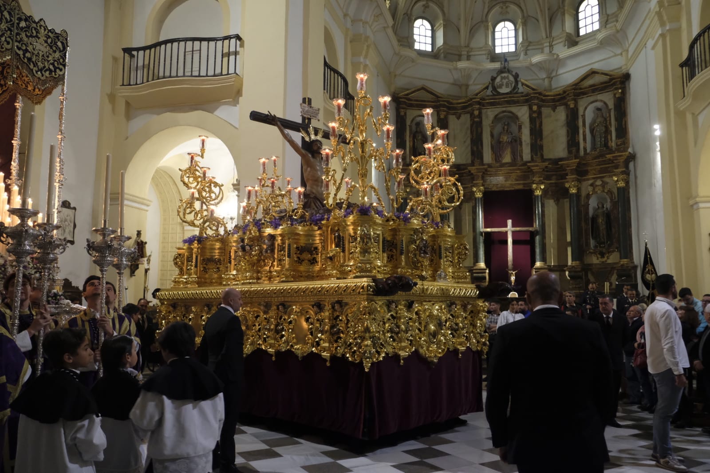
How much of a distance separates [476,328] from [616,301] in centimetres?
996

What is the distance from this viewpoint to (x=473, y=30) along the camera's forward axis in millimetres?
20344

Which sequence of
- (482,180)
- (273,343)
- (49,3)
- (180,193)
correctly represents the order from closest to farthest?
1. (273,343)
2. (49,3)
3. (180,193)
4. (482,180)

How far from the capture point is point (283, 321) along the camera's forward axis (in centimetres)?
607

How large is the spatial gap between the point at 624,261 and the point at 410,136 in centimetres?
753

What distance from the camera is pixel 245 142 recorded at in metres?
10.6

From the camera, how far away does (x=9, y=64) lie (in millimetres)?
5035

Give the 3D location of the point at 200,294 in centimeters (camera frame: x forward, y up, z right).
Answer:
(700, -69, -185)

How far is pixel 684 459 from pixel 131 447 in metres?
4.54

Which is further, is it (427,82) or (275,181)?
(427,82)

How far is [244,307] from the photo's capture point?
651 centimetres

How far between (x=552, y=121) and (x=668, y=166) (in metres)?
5.72

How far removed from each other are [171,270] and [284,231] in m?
9.91

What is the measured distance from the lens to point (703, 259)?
1244cm

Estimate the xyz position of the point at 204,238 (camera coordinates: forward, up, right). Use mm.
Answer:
(7414, -25, -1903)

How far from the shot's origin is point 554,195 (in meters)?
18.3

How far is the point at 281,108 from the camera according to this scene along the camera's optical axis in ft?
34.3

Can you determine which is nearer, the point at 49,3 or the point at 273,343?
the point at 273,343

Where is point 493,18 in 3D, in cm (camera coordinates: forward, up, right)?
(2030, 756, 481)

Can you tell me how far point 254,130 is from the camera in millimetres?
10641

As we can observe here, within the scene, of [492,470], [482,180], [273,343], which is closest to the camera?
[492,470]

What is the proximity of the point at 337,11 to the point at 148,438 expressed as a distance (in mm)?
13181

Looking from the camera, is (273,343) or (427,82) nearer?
(273,343)
